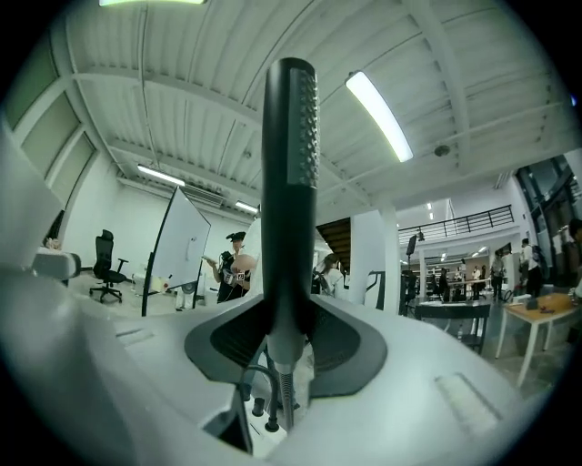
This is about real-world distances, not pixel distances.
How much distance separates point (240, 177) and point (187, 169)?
1084mm

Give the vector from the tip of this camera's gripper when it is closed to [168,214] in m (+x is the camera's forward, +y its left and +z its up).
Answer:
(0.746, 0.924, 0.166)

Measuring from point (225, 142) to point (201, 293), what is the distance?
3.389m

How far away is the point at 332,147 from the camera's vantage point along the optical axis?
1694mm

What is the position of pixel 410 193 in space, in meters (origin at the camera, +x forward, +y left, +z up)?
(1.906, -2.121, 0.624)

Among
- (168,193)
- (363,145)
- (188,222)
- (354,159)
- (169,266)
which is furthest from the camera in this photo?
(168,193)

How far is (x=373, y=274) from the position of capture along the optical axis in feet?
8.350

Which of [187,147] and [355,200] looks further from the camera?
[355,200]

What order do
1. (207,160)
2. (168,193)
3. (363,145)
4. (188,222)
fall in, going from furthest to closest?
(168,193) > (207,160) > (363,145) > (188,222)

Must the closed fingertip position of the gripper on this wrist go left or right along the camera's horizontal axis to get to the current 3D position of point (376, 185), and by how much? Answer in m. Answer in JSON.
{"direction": "right", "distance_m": 1.617}

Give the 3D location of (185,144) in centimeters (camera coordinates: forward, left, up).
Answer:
(175.8, 176.1, 142.8)

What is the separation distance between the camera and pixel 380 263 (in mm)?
2668

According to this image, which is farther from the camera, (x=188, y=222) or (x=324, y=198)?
(x=324, y=198)

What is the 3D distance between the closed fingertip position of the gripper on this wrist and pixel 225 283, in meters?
1.246

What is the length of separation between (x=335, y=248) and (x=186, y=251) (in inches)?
156.13

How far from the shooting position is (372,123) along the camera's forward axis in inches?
47.57

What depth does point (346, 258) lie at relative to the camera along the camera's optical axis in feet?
13.653

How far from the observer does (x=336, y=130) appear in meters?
1.427

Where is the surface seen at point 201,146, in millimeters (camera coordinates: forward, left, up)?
(1840, 1457, 1356)

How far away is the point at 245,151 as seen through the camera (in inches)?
76.57

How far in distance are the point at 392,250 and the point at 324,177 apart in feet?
5.689

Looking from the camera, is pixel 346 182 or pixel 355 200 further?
pixel 355 200

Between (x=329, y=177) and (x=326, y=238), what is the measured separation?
232.2 centimetres

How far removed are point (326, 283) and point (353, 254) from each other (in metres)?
1.729

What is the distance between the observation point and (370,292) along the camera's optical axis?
2.436 meters

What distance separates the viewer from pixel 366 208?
2656mm

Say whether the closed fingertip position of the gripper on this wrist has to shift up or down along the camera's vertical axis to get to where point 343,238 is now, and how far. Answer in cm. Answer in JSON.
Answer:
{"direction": "down", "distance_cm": 21.3}
